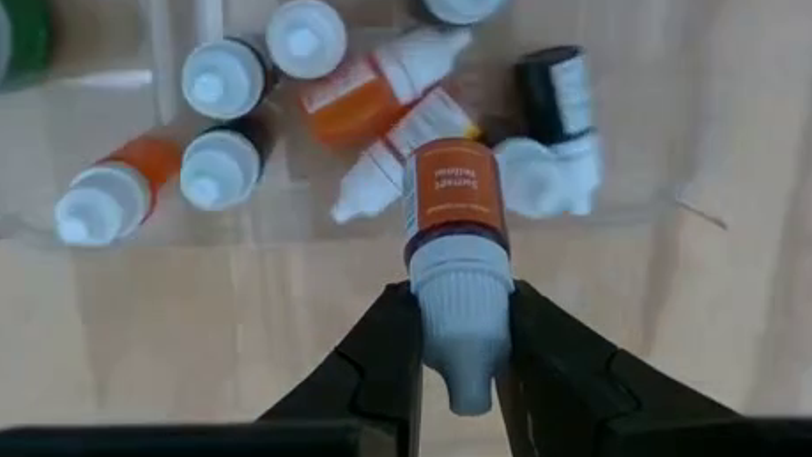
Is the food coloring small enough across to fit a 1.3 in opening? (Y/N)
Y.
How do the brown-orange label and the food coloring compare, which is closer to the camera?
brown-orange label
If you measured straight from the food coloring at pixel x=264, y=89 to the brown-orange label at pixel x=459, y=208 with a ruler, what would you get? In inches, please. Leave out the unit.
3.3
